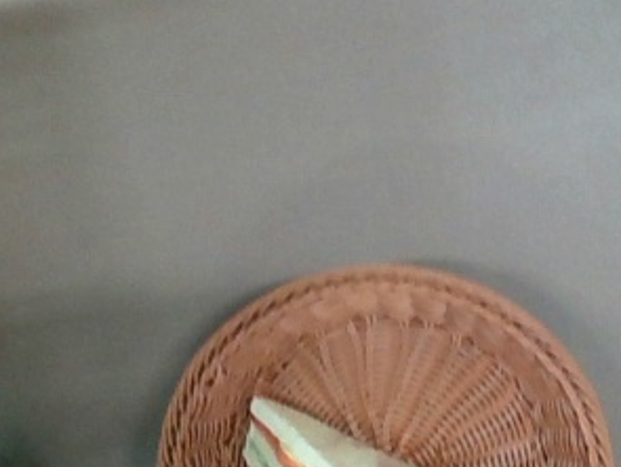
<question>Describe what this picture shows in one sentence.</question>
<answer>A round brown wicker basket sits on a plain grey surface, with a pale wedge-shaped item that looks like a sandwich partly visible inside it.</answer>
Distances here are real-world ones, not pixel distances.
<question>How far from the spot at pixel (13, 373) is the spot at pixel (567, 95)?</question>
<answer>Best guess: 0.428 m.</answer>
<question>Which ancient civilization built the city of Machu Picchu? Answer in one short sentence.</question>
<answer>Machu Picchu was built by the Inca.</answer>
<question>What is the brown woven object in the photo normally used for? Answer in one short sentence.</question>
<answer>It is normally used for holding or serving things such as bread or fruit.</answer>
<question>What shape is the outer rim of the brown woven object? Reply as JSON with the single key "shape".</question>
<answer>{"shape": "round"}</answer>
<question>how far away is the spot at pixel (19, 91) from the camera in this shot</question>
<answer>0.578 m, roughly.</answer>
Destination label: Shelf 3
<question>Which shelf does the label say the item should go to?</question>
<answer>Shelf 3</answer>
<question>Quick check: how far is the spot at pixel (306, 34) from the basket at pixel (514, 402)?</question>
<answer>Looks like 0.279 m.</answer>
